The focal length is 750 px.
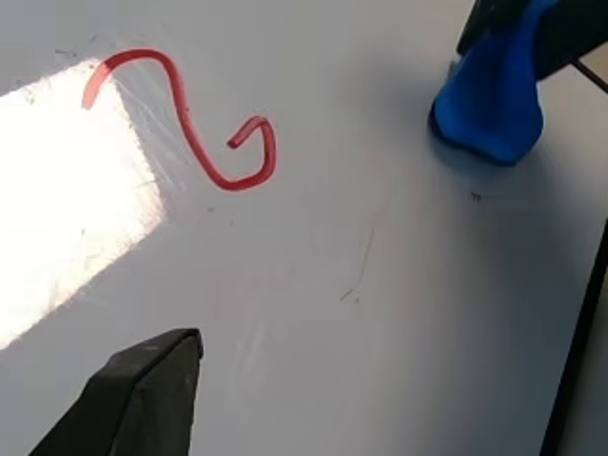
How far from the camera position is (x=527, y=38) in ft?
0.801

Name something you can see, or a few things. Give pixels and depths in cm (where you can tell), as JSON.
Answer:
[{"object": "red squiggle", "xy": [185, 113]}, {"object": "eraser", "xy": [496, 92], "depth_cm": 24.6}]

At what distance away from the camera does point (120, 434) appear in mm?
88

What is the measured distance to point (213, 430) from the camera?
16.7 centimetres

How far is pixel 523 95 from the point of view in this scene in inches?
9.71

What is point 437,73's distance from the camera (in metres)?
0.269
